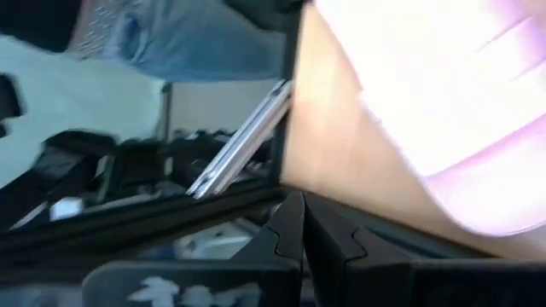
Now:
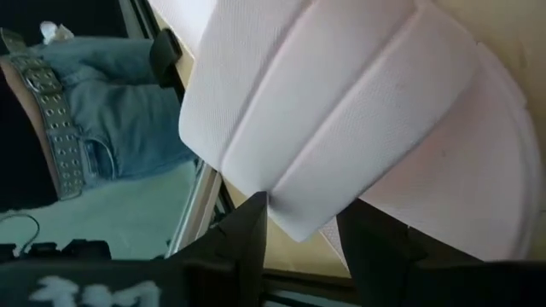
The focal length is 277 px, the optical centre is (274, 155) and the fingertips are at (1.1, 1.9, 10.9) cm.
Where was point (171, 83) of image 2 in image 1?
[292, 12]
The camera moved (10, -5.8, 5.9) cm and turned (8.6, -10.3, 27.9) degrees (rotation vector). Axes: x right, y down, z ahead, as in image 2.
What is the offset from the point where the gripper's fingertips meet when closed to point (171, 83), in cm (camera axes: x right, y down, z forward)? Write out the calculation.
Match in image 1: (292, 12)
Lens distortion: small
Without the rotation = (292, 12) rotated by (-8.6, 10.3, -27.9) degrees = (282, 55)
Parallax in x = 282 - 171 = 111 px
Pixels from centre = 282 - 274 = 8 px
Depth = (focal length × move right - pixels from centre × move ahead) / parallax = (277 × 10 - 8 × 5.9) / 111 = (2770 - 47.2) / 111 = 2722.8 / 111 = 24.5 cm
Right of the camera = (x - centre x) × depth / focal length = (171 - 274) × 24.5 / 277 = -9.1 cm
Down from the camera = (y - centre y) × depth / focal length = (83 - 155) × 24.5 / 277 = -6.4 cm
From the fingertips = (right, down, depth) - fingertips = (-9.1, -6.4, 24.5) - (1.1, 1.9, 10.9) = (-10.2, -8.3, 13.6) cm
Between the fingers? no
